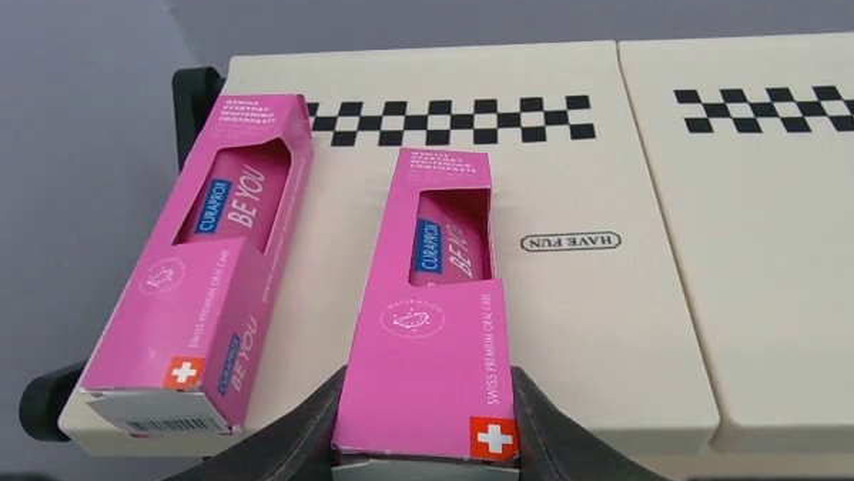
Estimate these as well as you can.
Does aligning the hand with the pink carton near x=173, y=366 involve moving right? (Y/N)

N.

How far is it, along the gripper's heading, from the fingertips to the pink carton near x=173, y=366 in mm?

Approximately 12 millimeters.

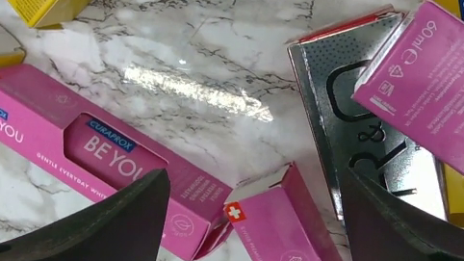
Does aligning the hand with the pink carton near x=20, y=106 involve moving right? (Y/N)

N.

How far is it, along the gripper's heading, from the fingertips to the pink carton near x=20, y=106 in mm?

Approximately 62 millimeters.

